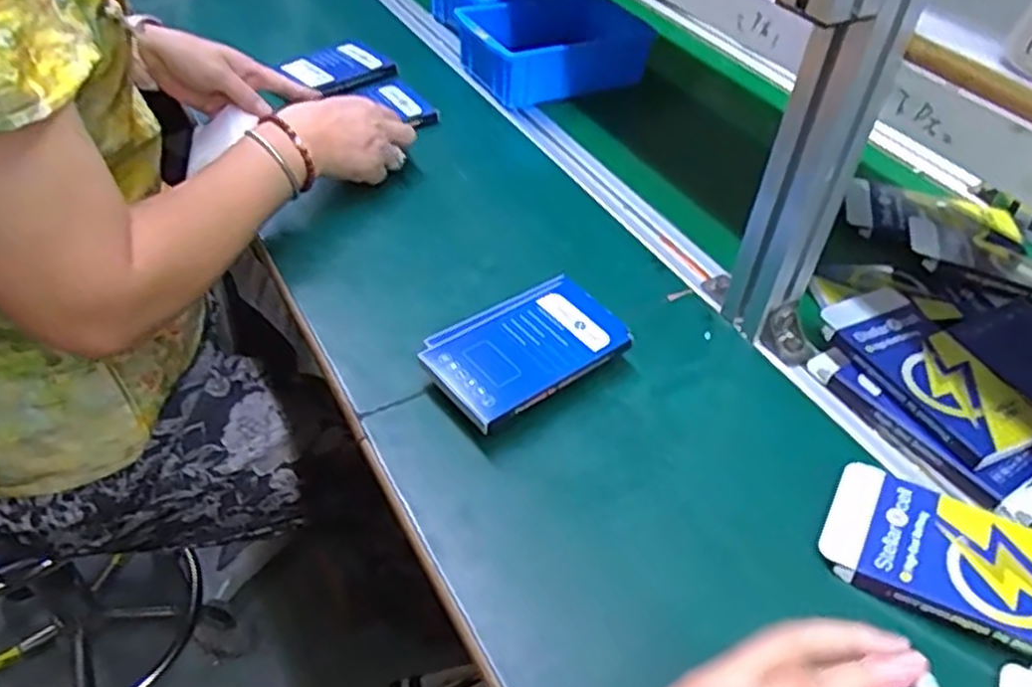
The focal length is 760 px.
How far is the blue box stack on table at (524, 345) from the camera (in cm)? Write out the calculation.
Opposite edges: (445, 394), (599, 303)
True span: about 12.9 cm
Span in pixels = sqrt((599 - 445)^2 + (394 - 303)^2) = 179 px
Distance from the camera = focal length * true span / span in pixels = 760 * 12.9 / 179 = 54.8 cm
